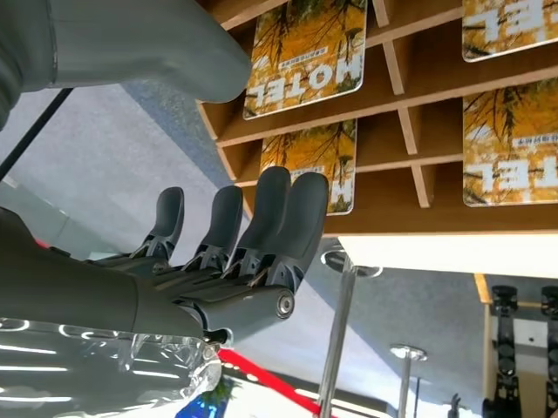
Along the viewing direction, how far away is the surface at <268, 42> (centimetres)? Format: JSON
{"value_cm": 16.0}
Find the distance between the surface at <553, 186> and the camera. I need it in centimetres. Format: JSON
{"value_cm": 13.0}
From the camera, how far is the surface at <341, 52> (centimetres)? Format: JSON
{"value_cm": 14.0}
Is the surface at <336, 50> less than 7.6 centimeters away from where the picture was taken? Format: JSON
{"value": false}
Say whether the surface at <284, 25> is located less than 7.8 centimeters from the camera that shot this. Format: JSON
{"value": false}
What is the distance between the surface at <284, 25> and the surface at <341, 52>, measured point to point (centimetres)? Format: JSON
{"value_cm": 3.2}
How far from the surface at <336, 50> is the surface at <553, 186> (centimetres)? Format: JSON
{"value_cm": 8.6}
